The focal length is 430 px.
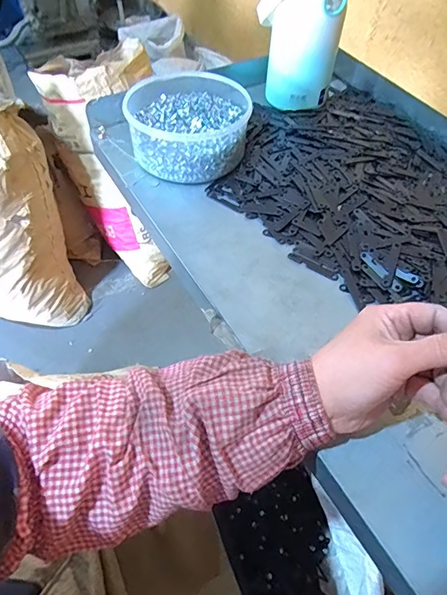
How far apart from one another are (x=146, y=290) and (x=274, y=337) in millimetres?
1168

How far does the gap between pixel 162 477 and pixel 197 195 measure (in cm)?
33.3

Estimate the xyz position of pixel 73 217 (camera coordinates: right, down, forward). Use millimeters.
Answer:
(-524, -279, 1499)

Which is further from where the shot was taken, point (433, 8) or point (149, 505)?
point (433, 8)

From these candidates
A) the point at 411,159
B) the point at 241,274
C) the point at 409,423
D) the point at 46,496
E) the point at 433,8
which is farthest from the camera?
the point at 433,8

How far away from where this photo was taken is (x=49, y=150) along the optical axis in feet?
4.570

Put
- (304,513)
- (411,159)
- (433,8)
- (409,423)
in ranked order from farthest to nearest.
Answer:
(433,8) → (304,513) → (411,159) → (409,423)

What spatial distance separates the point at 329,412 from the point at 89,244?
4.672 ft

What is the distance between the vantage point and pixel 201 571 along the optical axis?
1.540ft

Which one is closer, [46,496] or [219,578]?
[46,496]

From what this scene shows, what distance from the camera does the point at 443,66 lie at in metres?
1.302

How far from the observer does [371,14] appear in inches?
57.60

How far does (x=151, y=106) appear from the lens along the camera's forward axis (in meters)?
0.544

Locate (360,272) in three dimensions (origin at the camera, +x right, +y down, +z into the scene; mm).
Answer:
(135, -24, 424)

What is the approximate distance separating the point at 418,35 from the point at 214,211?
123.5 centimetres

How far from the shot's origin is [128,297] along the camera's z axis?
150.3cm

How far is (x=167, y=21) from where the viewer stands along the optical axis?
6.746 feet

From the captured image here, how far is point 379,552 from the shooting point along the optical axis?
300 mm

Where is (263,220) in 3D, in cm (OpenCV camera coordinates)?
(4.5, -8.6, 48.1)

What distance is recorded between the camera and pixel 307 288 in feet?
1.379

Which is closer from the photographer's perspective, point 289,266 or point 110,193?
point 289,266

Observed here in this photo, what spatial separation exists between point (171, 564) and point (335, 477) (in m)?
0.258

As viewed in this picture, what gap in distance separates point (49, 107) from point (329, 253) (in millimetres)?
1115
